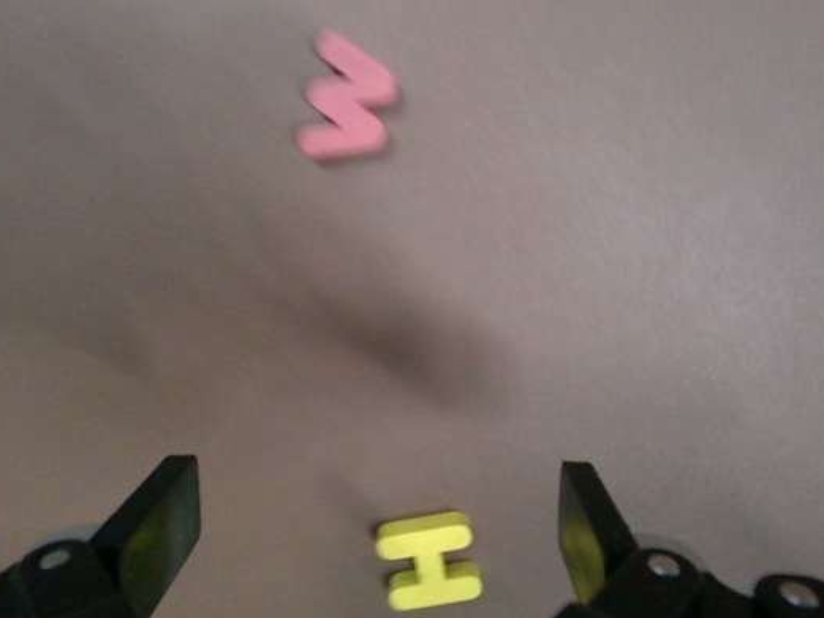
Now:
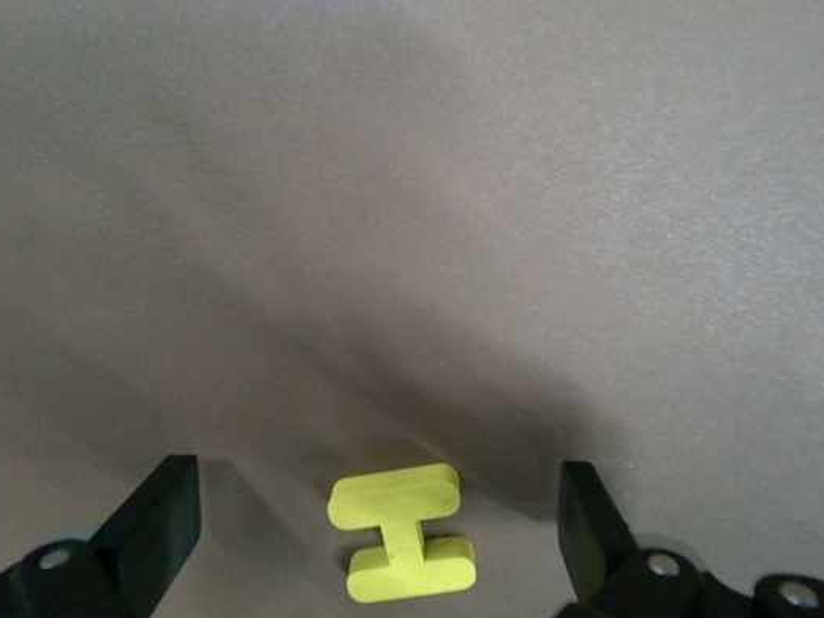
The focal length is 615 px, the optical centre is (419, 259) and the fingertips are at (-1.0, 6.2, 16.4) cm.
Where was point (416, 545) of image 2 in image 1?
[439, 569]
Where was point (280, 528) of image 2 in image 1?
[337, 559]
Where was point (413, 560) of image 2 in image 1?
[437, 579]
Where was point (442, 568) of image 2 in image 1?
[457, 584]
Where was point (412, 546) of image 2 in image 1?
[436, 569]
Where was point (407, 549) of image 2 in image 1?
[432, 571]
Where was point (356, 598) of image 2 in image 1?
[395, 607]
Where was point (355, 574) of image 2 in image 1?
[394, 590]
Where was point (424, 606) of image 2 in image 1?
[445, 611]
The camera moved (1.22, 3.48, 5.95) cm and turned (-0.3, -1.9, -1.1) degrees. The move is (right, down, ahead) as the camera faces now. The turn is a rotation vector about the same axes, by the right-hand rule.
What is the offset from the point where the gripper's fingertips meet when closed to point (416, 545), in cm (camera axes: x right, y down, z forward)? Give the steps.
Same point in image 1: (439, 569)
Lens distortion: small
Corrected for the turn = (439, 569) rotated by (0.3, 1.9, 1.1) degrees = (453, 566)
Shift in x = 453 − 416 = 37 px
Pixels from centre = 453 − 419 = 34 px
Depth = (focal length × move right − pixels from centre × move ahead) ÷ shift = (615 × 1.22 − 34 × 5.95) ÷ 37 = (750.3 − 202.3) ÷ 37 = 548 ÷ 37 = 14.8 cm
Right of the camera = (x − centre x) × depth ÷ focal length = (416 − 419) × 14.8 ÷ 615 = -0.1 cm
Down from the camera = (y − centre y) × depth ÷ focal length = (545 − 259) × 14.8 ÷ 615 = 6.9 cm
From the fingertips = (right, down, depth) − fingertips = (-0.1, 6.9, 14.8) − (-1.0, 6.2, 16.4) = (0.9, 0.7, -1.6) cm
Would closing now pinch that exact spot? yes
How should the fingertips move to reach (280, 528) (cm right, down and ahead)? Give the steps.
Same point in image 1: (337, 559)
Lens distortion: small
Corrected for the turn = (337, 559) rotated by (0.3, 1.9, 1.1) degrees = (352, 552)
Shift in x = 352 − 280 = 72 px
Pixels from centre = 352 − 419 = -67 px
Depth = (focal length × move right − pixels from centre × move ahead) ÷ shift = (615 × 1.22 − (-67) × 5.95) ÷ 72 = (750.3 − (-398.65)) ÷ 72 = 1148.95 ÷ 72 = 16.0 cm
Right of the camera = (x − centre x) × depth ÷ focal length = (280 − 419) × 16.0 ÷ 615 = -3.6 cm
Down from the camera = (y − centre y) × depth ÷ focal length = (528 − 259) × 16.0 ÷ 615 = 7.0 cm
From the fingertips = (right, down, depth) − fingertips = (-3.6, 7.0, 16.0) − (-1.0, 6.2, 16.4) = (-2.6, 0.8, -0.4) cm
Would closing now pinch that exact spot? maybe
